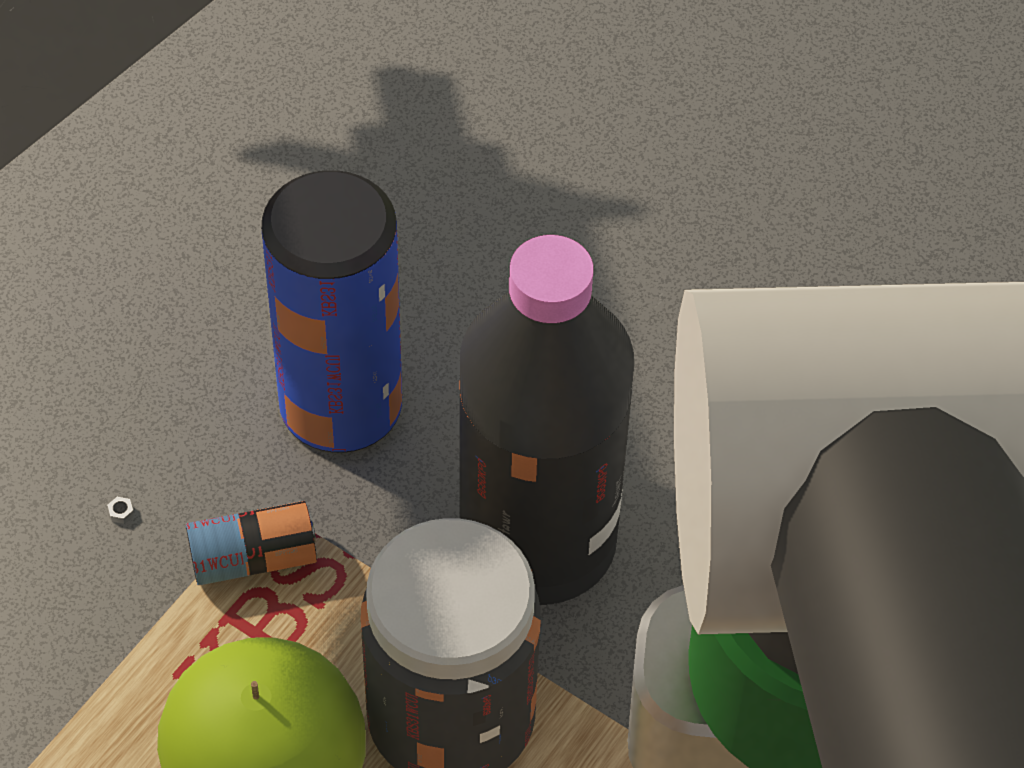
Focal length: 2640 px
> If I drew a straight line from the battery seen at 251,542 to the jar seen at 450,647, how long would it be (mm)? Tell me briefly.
About 146 millimetres, straight-line.
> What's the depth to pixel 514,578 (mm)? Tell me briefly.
972 millimetres from the camera.
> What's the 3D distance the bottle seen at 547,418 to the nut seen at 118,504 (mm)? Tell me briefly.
~225 millimetres
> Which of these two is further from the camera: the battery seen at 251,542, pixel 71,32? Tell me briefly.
Pixel 71,32 is further away.
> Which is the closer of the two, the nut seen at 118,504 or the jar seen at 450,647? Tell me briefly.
Pretty sure it's the jar.
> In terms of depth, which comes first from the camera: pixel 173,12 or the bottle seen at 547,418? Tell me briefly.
The bottle seen at 547,418 is nearer.
